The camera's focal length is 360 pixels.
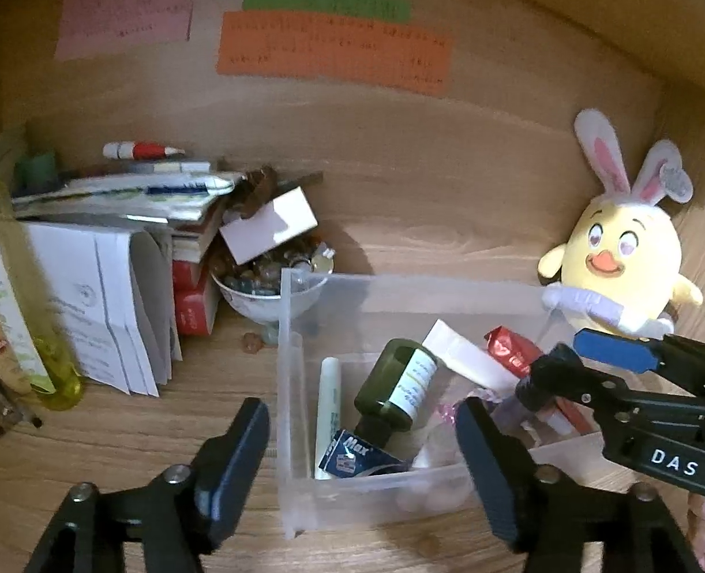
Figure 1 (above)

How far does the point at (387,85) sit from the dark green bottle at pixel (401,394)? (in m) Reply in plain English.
About 0.264 meters, straight-line.
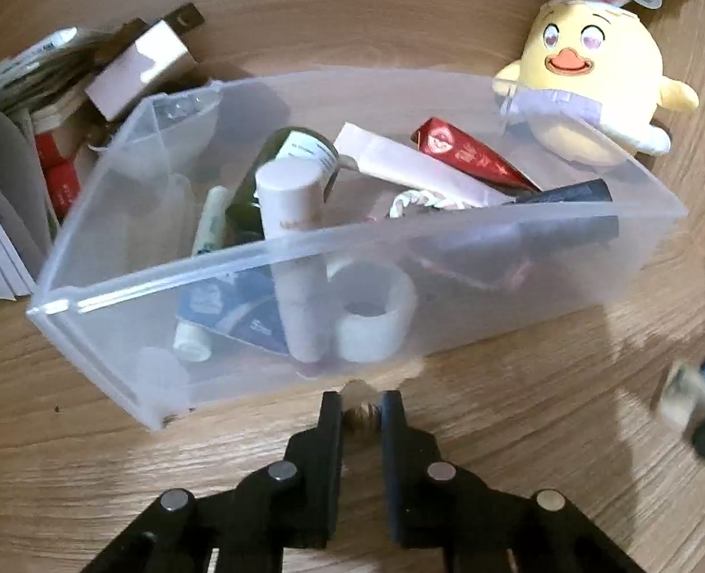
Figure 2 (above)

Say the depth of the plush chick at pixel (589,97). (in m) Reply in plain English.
It's about 0.214 meters away.
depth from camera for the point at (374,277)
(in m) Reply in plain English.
It's roughly 0.093 meters from the lens.
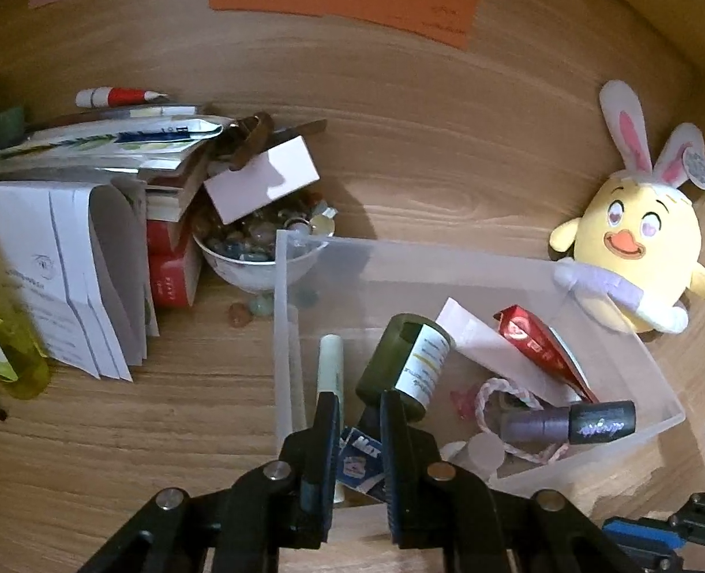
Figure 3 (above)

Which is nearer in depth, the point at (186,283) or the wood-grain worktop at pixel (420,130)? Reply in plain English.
The point at (186,283) is closer.
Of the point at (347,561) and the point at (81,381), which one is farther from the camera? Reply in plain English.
The point at (81,381) is further away.
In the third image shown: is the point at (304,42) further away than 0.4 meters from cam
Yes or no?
No
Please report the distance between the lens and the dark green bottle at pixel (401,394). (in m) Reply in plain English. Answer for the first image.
Looks like 0.210 meters.
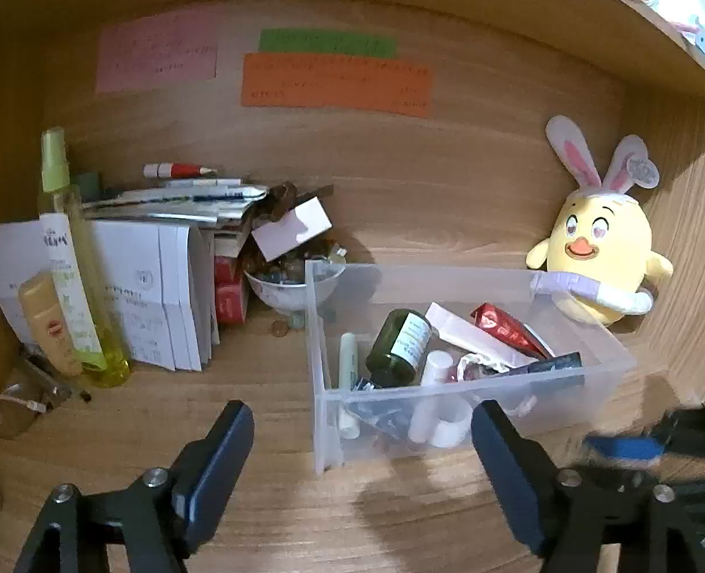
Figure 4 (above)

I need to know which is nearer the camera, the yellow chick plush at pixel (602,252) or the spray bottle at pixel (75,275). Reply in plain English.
Looks like the spray bottle.
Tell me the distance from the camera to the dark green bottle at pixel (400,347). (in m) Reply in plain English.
Somewhere near 0.263 meters.
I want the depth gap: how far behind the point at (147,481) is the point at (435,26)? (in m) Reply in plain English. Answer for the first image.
Just about 0.085 meters.
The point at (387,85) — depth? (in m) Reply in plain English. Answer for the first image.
It's 0.289 meters away.
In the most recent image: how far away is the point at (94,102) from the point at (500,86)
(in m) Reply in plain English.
About 0.480 meters, straight-line.
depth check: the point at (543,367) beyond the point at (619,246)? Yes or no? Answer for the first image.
No
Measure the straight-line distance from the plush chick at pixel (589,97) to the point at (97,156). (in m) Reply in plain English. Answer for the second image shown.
That's roughly 0.385 meters.
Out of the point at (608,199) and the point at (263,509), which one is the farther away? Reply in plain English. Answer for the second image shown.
It would be the point at (608,199).
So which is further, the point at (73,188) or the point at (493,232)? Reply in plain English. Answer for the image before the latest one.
The point at (493,232) is more distant.
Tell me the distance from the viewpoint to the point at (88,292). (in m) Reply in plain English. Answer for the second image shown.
0.066 meters.
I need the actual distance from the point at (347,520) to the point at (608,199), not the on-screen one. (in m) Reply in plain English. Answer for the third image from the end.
My estimate is 0.158 meters.
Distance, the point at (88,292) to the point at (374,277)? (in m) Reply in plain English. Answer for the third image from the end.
About 0.073 meters apart.
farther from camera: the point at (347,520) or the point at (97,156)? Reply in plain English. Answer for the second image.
Probably the point at (97,156).
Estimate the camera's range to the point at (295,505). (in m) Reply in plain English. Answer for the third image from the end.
0.068 meters or so.
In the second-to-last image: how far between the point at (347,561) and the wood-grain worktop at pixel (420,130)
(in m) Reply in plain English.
Straight line: 0.322 meters.
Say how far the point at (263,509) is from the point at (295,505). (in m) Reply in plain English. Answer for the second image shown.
That's roughly 0.008 meters.
